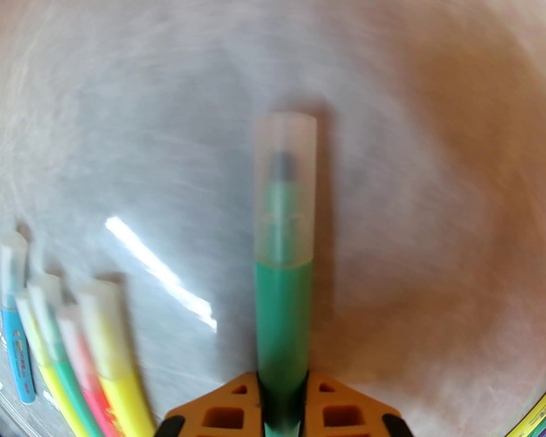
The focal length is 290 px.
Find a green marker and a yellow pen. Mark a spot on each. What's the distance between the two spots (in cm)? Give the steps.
Green marker: at (285, 163), depth: about 6.8 cm
Yellow pen: at (99, 298), depth: about 8.2 cm
Offset in the image plane: about 7.3 cm
Depth offset = 8.2 - 6.8 = 1.4 cm
Distance = sqrt(offset in the image plane^2 + depth offset^2) = sqrt(7.3^2 + 1.4^2) = 7.4 cm
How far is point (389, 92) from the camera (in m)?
0.072
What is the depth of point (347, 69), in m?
0.071
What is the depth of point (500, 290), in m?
0.084
